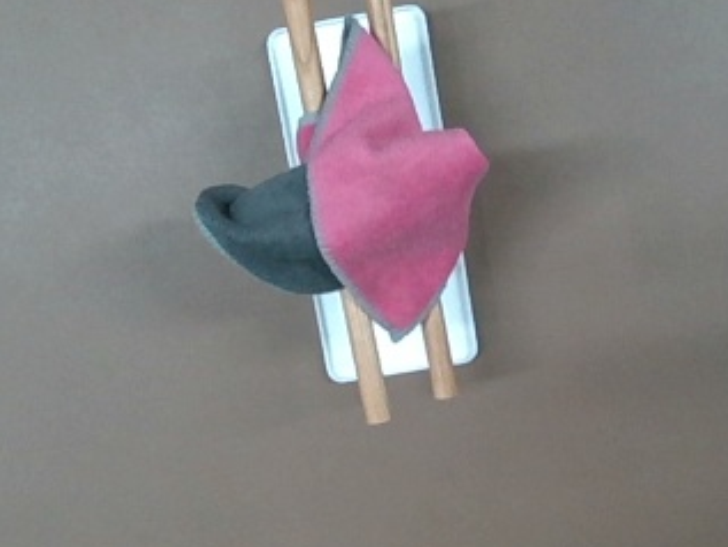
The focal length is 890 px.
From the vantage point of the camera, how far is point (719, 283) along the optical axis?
0.604m

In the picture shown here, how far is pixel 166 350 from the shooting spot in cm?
62.9

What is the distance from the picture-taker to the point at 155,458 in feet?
2.093

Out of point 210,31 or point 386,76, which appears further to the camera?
point 210,31

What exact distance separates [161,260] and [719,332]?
1.281 feet

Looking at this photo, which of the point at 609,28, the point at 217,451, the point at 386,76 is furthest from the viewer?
the point at 217,451

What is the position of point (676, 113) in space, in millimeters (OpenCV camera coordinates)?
(210, -107, 594)

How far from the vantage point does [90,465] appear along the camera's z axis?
2.102ft

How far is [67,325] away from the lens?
63.1 cm

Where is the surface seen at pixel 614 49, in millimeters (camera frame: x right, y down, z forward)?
(167, -148, 592)

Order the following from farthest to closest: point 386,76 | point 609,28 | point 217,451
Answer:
point 217,451, point 609,28, point 386,76

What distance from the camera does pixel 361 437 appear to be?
62.9cm

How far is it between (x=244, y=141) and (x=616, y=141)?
250 mm

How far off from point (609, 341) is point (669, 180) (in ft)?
0.383

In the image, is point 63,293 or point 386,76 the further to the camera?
point 63,293

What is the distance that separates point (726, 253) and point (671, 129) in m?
0.093

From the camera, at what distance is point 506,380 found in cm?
61.9

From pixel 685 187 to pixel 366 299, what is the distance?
258mm

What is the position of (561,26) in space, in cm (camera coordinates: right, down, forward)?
(13.1, -16.2, 59.2)

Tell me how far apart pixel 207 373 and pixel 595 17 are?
35.7cm

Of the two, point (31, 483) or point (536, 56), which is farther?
point (31, 483)

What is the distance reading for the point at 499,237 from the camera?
609 mm

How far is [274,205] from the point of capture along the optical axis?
469mm
